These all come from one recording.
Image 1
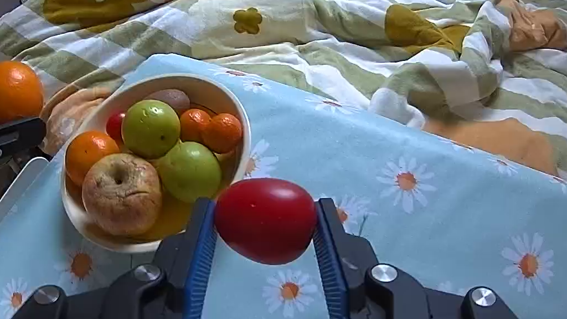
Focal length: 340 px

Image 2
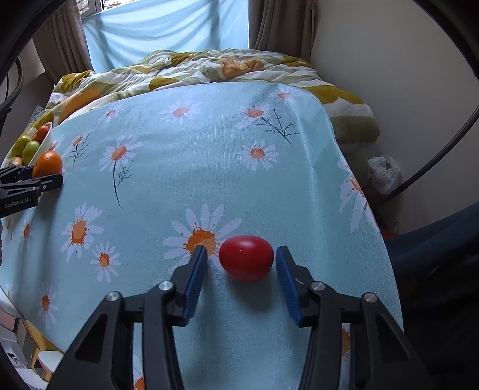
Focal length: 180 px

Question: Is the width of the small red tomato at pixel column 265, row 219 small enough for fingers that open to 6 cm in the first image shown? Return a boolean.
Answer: true

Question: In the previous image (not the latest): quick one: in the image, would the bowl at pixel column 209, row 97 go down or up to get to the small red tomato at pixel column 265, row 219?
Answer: down

